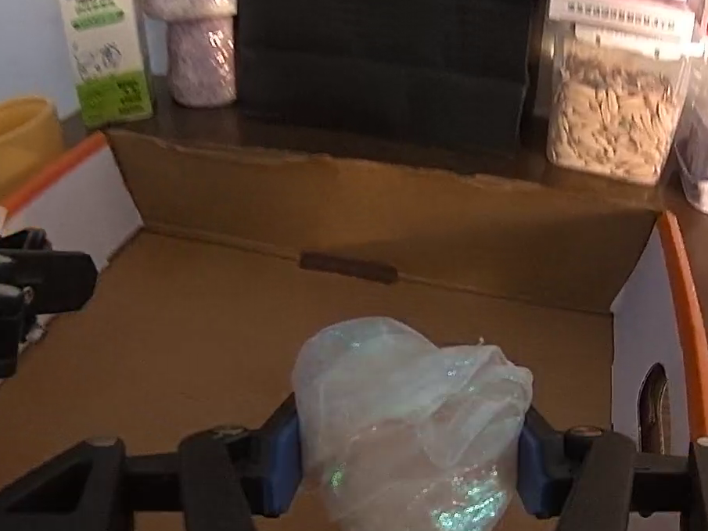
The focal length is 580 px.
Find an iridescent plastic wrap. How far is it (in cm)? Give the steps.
Location: (412, 428)
Edges: (301, 427), (514, 466)
Size in the image = √((514 - 301)² + (466 - 427)²) = 217 px
Actual size ≈ 4.3 cm
Depth = focal length × actual size / size in the image = 580 × 4.3 / 217 = 11.5 cm
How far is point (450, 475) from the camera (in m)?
0.107
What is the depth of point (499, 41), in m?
0.405
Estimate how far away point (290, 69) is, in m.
0.477
